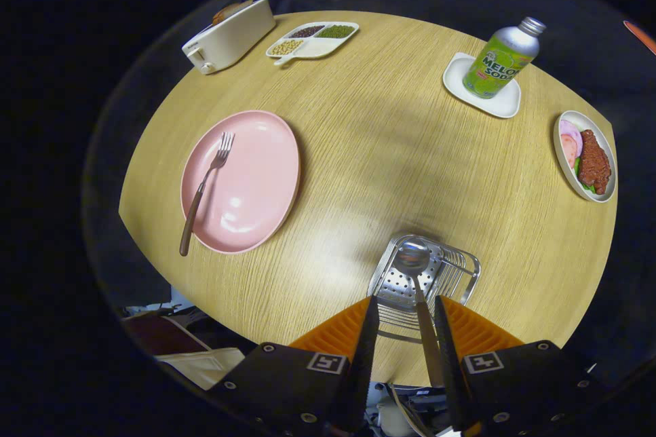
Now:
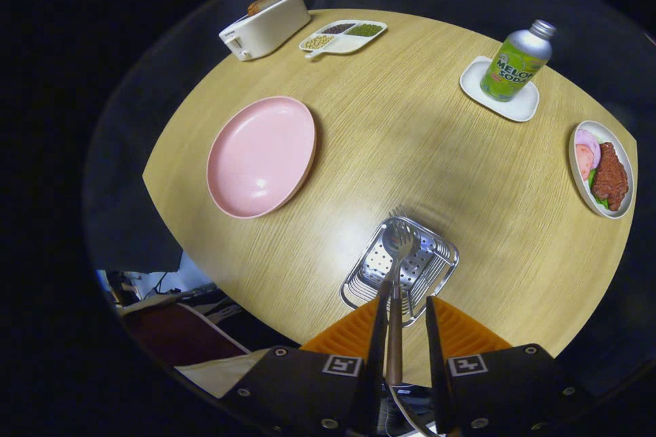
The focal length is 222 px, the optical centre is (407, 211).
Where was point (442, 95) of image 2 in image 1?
[426, 96]
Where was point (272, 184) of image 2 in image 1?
[259, 213]
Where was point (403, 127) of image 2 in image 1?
[391, 134]
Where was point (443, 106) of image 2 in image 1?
[429, 107]
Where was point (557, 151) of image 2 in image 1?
[543, 143]
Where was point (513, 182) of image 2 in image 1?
[507, 180]
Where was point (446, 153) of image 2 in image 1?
[439, 158]
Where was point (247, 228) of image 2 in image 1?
[237, 262]
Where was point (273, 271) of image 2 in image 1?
[277, 303]
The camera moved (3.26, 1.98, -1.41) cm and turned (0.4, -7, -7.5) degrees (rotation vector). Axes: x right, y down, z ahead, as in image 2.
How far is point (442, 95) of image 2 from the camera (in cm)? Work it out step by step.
Match in image 1: (426, 96)
Lens distortion: too large to triangulate
Estimated depth ≈ 29.1 cm
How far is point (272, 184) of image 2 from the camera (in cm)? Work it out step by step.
Match in image 1: (259, 213)
Lens distortion: too large to triangulate
Estimated depth ≈ 26.9 cm
